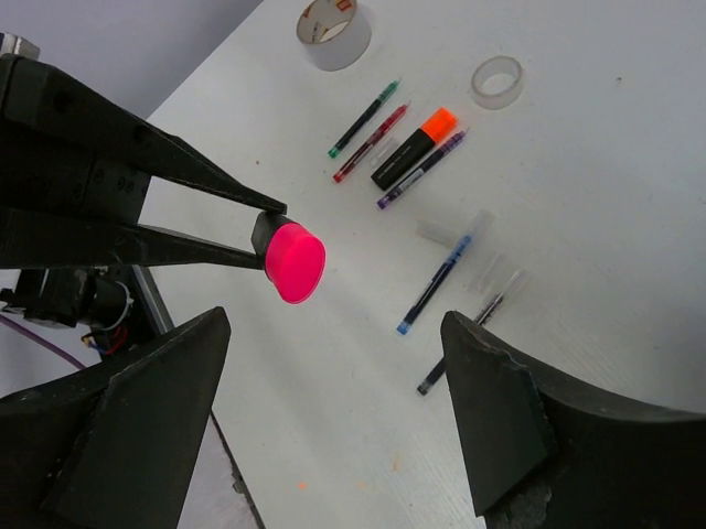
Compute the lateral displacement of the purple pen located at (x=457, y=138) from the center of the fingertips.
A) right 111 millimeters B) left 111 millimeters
A) right 111 millimeters
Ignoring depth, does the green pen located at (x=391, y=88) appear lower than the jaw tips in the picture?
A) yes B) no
B) no
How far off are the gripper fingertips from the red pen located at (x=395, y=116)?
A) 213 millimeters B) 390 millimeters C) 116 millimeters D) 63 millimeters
B) 390 millimeters
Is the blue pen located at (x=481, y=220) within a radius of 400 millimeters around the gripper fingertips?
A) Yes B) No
A) Yes
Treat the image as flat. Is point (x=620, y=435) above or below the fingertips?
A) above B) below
B) below
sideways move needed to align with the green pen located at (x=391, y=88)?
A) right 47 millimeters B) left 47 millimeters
A) right 47 millimeters
